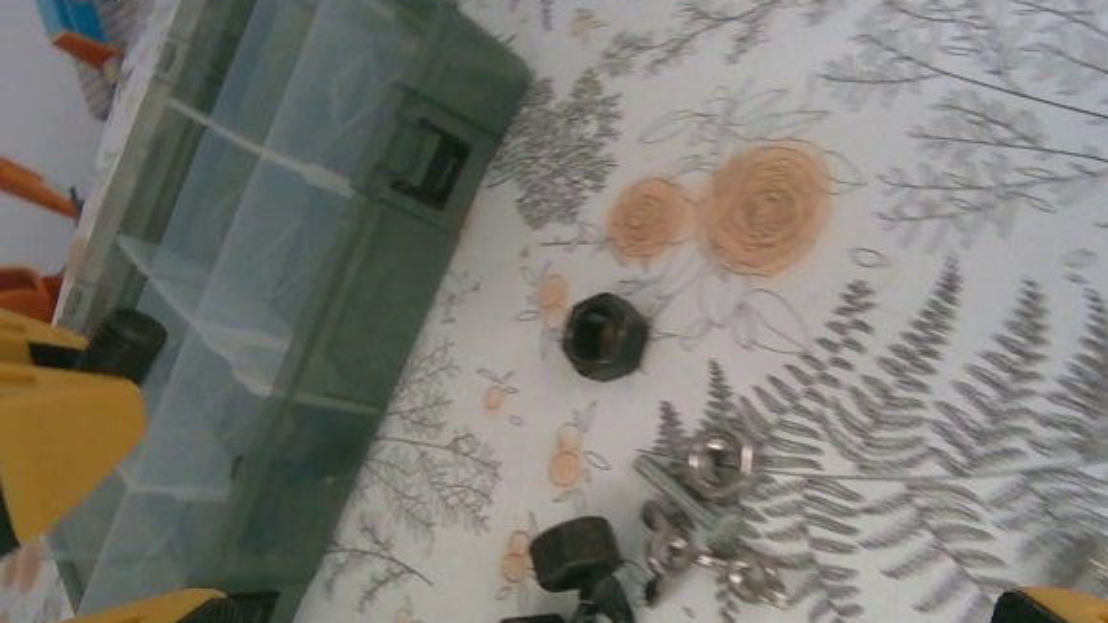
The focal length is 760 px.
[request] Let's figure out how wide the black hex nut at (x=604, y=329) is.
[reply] 2.5cm
